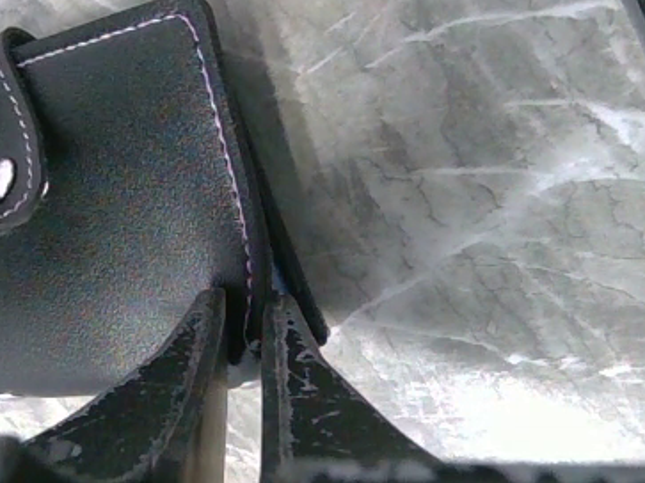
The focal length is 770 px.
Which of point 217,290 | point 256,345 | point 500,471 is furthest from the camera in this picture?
point 217,290

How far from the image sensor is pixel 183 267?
150mm

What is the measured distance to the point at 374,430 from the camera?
0.269 feet

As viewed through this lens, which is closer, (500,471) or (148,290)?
(500,471)

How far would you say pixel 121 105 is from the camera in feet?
0.472

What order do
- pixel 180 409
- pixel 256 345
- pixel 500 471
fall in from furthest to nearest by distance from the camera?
pixel 256 345 → pixel 180 409 → pixel 500 471

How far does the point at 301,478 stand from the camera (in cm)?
3.3

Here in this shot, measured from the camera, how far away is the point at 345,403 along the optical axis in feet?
0.294

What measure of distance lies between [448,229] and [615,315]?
0.031m

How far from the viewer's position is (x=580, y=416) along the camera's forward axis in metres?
0.139

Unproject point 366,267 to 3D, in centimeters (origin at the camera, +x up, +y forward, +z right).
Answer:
(-0.5, 14.7, 0.8)

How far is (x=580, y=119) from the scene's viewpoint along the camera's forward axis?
12.1 cm

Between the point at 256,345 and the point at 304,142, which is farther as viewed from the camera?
the point at 304,142

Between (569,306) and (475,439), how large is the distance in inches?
1.37

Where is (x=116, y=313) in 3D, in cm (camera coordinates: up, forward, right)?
(-1.5, 16.1, -4.4)

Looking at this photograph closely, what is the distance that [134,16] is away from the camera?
13.8cm

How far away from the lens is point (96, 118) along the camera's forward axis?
14.7cm

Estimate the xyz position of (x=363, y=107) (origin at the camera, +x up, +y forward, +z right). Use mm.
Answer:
(24, 136, 7)

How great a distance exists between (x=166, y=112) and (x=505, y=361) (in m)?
0.077

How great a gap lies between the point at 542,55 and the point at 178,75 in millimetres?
63

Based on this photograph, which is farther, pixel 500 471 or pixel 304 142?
pixel 304 142

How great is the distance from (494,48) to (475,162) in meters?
0.019

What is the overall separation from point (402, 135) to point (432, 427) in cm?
5.9
